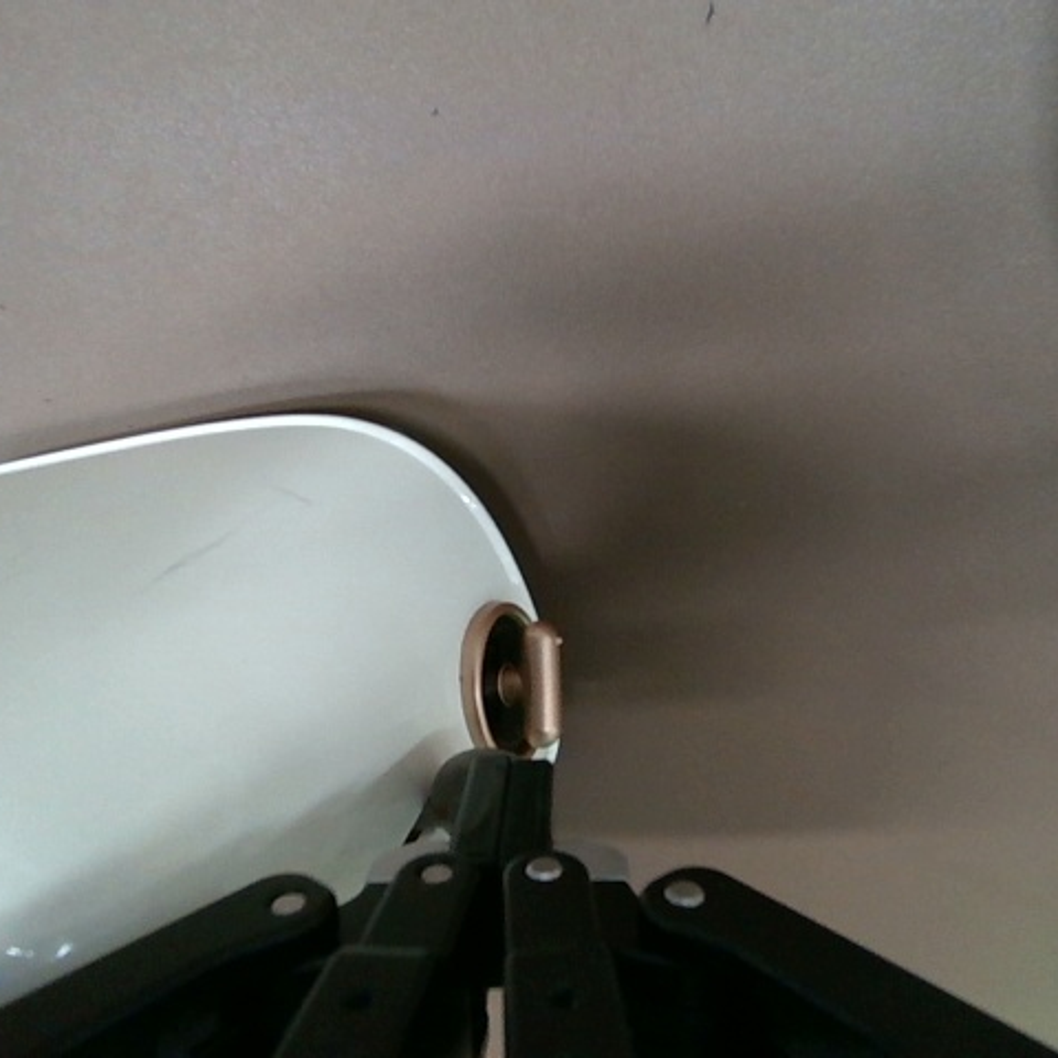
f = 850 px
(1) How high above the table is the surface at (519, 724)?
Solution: It's 4.6 cm up.
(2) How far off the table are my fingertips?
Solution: The tips are 8.9 cm up.
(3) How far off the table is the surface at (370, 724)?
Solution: Its height is 8.7 cm.
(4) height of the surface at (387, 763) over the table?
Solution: Its height is 8.9 cm.
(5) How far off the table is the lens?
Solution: It's 19.3 cm up.
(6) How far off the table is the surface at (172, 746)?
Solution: It's 11.6 cm up.
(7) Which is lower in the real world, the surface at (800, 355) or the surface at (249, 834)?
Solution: The surface at (800, 355) is lower.
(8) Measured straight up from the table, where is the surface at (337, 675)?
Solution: It's 8.6 cm up.
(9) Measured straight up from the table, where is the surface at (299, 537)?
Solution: Its height is 6.5 cm.
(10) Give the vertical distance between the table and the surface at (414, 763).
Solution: Its height is 8.2 cm.
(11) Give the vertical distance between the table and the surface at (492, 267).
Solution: Its height is 0.0 cm.
